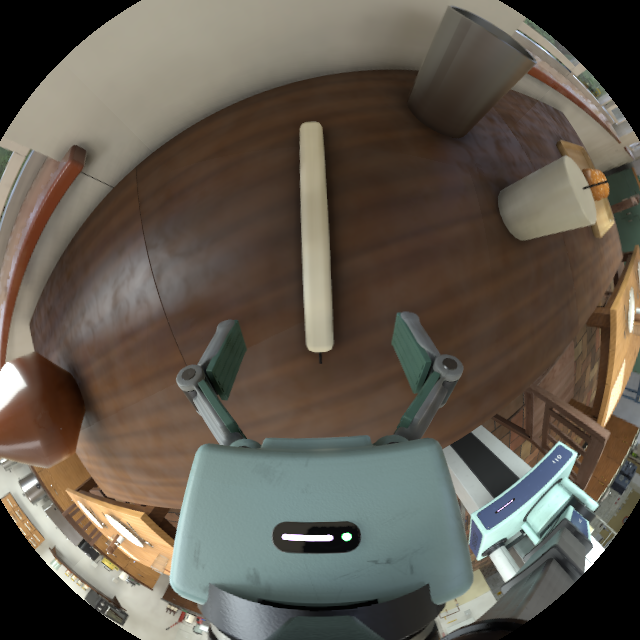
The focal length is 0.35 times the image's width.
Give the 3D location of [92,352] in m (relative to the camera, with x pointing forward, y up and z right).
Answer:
(0.179, -0.043, -0.301)

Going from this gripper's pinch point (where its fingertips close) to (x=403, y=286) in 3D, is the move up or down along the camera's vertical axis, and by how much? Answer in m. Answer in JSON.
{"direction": "up", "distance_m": 0.034}

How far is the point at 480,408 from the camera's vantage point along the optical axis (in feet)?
0.595

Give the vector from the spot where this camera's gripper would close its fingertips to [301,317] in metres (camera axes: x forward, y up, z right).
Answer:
(0.037, 0.009, -0.013)

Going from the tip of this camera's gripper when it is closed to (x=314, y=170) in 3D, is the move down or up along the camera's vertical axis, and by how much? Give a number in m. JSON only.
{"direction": "up", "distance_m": 0.121}

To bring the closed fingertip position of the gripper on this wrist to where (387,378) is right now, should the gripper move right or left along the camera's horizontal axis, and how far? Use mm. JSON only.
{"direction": "right", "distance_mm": 59}

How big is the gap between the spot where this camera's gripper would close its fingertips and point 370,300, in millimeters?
59

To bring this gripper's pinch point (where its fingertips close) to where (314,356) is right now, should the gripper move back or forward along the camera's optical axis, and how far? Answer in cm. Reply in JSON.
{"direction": "forward", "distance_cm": 4.0}

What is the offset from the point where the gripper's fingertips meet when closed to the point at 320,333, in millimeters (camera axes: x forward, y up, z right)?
(18, -2, 2)

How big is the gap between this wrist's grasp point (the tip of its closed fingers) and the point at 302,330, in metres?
0.040

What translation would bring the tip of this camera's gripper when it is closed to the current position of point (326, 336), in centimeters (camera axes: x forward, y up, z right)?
(1.8, -0.4, 0.6)

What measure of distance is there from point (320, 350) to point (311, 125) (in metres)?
0.189

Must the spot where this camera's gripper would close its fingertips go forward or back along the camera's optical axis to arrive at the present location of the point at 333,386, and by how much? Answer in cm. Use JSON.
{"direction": "forward", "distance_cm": 4.2}

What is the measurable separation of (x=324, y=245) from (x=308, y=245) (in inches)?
0.44

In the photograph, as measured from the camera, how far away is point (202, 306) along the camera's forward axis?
0.172 meters

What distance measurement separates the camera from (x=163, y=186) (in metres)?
0.160

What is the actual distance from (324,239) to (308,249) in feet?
0.044

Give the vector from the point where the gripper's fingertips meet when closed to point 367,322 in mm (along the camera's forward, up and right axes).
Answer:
(37, 5, 39)

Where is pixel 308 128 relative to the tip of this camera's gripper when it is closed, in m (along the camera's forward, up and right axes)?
(0.001, 0.169, -0.008)

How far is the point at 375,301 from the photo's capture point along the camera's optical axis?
171mm
